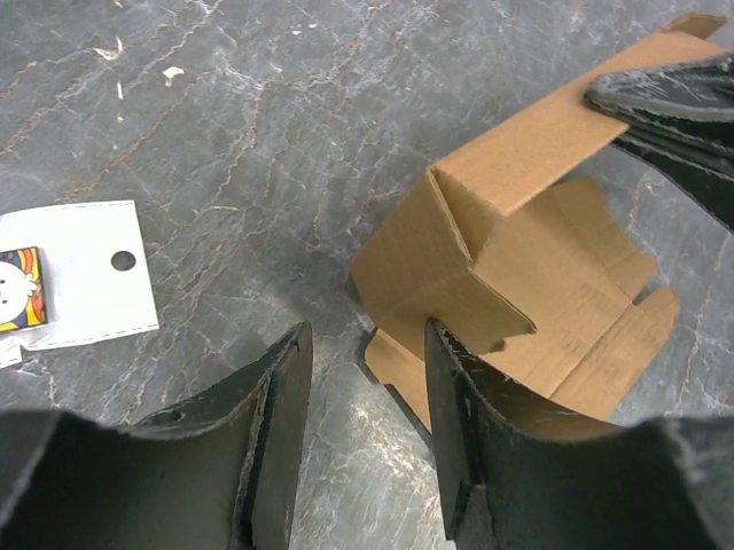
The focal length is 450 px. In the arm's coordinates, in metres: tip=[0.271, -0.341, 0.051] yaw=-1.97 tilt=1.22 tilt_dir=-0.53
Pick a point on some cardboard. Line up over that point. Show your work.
Cardboard: pixel (523, 264)
Going straight down, the gripper lands at: (337, 353)
Offset right in the picture ≈ 0.095 m
Offset up in the picture ≈ 0.048 m
Picture right, in the arm's axes = (cos(yaw), sin(yaw)) = (cos(-1.97), sin(-1.97)) = (-0.389, -0.921)
Picture up, in the arm's axes = (-sin(yaw), cos(yaw)) = (0.921, -0.389)
Move = offset right × picture right + offset up × picture up = 0.095 × (-0.389, -0.921) + 0.048 × (0.921, -0.389) = (0.007, -0.106) m
New position = tip + move = (0.271, -0.341) + (0.007, -0.106) = (0.278, -0.447) m
Length of the move = √(0.007² + (-0.106)²) = 0.106 m
Lined up already (within 0.02 m)? 0.106 ≥ 0.02, so no
